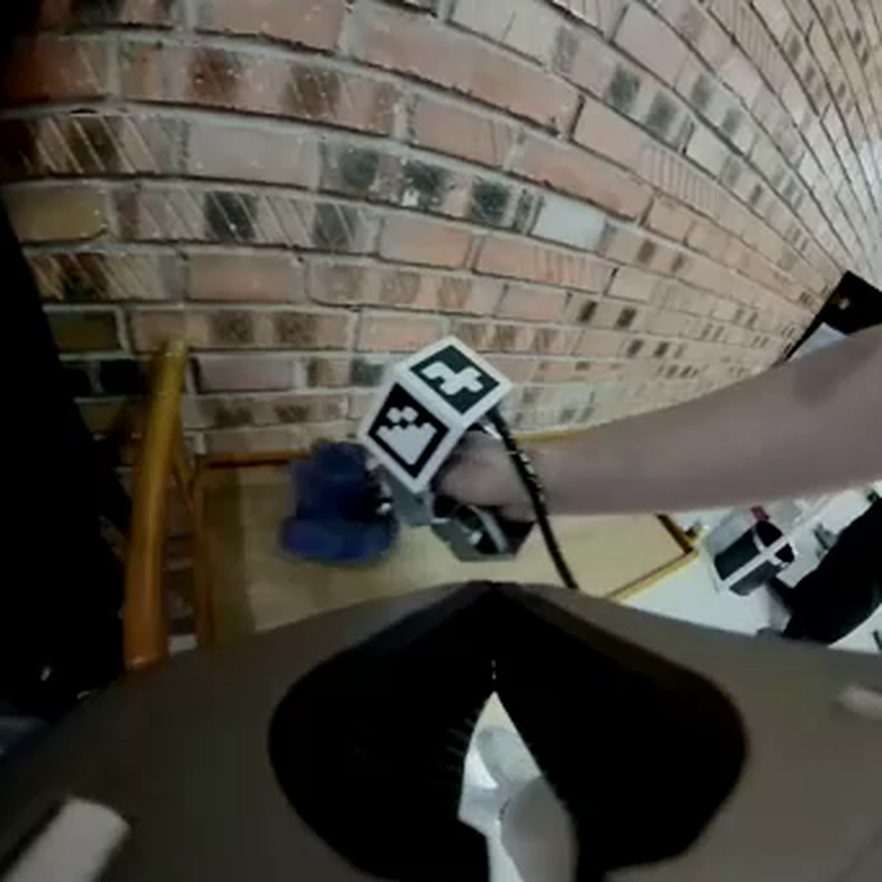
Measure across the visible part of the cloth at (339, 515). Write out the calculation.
Actual size ≈ 11.4 cm
Endpoints: (339, 442), (339, 563)
Apparent size = 563 - 442 = 121 px
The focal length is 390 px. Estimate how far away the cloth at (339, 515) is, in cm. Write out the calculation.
Distance from the camera = focal length * actual size / apparent size = 390 * 11.4 / 121 = 36.7 cm
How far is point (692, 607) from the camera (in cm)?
125.3
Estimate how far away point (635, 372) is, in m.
0.80
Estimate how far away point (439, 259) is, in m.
0.43
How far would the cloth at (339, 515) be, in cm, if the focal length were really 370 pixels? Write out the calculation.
Distance from the camera = focal length * actual size / apparent size = 370 * 11.4 / 121 = 34.9 cm
